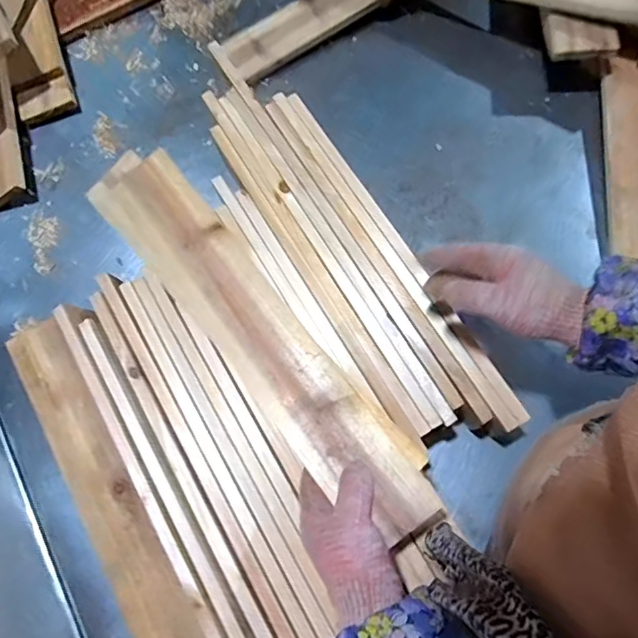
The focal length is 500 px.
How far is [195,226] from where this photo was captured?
544mm

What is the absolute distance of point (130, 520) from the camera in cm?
54.8

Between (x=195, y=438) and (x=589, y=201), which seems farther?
(x=589, y=201)

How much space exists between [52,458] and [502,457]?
0.528m

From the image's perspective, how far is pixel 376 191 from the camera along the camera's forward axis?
0.692 meters

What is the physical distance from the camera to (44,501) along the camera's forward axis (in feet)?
1.921

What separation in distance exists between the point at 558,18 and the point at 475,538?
672mm

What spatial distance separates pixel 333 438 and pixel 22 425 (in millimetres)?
397

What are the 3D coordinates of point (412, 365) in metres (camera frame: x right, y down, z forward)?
(0.102, 0.051, 0.552)

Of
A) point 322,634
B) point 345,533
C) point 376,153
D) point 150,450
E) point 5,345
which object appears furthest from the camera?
point 376,153

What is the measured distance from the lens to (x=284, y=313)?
1.659 ft

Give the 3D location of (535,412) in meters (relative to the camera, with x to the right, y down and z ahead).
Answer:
(0.259, 0.112, 0.601)

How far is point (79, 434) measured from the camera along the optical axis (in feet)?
1.899

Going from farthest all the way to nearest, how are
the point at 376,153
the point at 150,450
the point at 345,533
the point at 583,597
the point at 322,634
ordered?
the point at 376,153
the point at 150,450
the point at 322,634
the point at 345,533
the point at 583,597

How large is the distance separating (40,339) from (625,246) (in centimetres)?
72.9

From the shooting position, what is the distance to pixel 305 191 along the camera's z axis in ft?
2.011

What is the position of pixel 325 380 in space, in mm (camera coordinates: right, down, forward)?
(6, 58, 478)

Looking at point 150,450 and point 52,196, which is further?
point 52,196

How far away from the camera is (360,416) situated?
465 mm

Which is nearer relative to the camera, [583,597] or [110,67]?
[583,597]

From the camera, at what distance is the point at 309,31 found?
0.743 meters

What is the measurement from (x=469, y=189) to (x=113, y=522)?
60.7 centimetres

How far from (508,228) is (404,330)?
245 mm
